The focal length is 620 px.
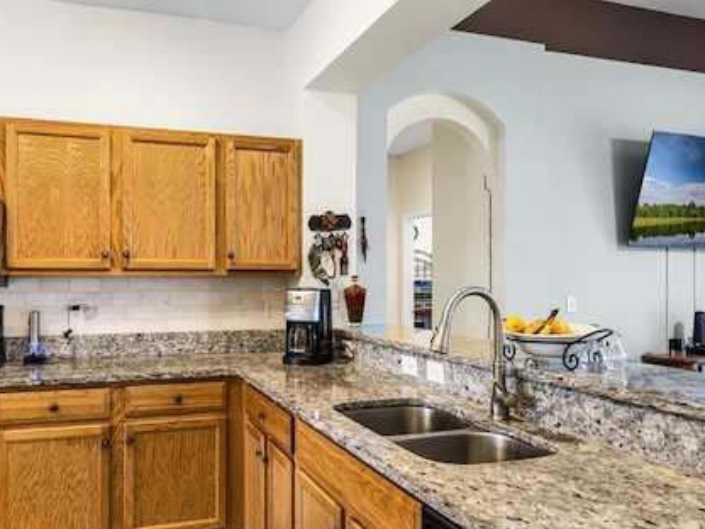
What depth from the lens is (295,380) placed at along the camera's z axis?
2.64 metres

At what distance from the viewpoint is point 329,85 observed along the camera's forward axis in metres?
3.43

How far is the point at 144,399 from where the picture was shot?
9.33ft

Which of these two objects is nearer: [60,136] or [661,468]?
[661,468]

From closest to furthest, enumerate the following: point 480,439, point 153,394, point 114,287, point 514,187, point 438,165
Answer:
1. point 480,439
2. point 153,394
3. point 114,287
4. point 514,187
5. point 438,165

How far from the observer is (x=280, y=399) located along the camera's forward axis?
2323 millimetres

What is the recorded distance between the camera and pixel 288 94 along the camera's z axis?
12.2 ft

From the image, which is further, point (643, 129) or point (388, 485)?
point (643, 129)

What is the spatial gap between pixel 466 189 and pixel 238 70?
1.78 m

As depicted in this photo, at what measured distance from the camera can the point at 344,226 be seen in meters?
3.47

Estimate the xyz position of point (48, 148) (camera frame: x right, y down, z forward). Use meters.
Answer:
(-1.53, -0.58, 3.00)

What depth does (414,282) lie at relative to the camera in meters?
8.70

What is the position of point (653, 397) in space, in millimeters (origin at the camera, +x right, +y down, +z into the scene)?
(734, 328, 1570)

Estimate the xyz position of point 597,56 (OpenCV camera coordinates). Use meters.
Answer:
(1.69, -1.44, 4.48)

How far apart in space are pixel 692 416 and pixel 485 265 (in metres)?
2.71

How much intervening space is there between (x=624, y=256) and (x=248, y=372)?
9.66 ft

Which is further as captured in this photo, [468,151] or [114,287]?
[468,151]

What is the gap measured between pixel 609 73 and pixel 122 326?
3.65 metres

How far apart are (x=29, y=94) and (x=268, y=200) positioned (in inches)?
55.3

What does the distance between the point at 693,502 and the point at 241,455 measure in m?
2.16

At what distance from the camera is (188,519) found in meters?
2.91

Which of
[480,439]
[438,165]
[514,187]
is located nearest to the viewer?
[480,439]

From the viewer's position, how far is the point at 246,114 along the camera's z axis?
146 inches
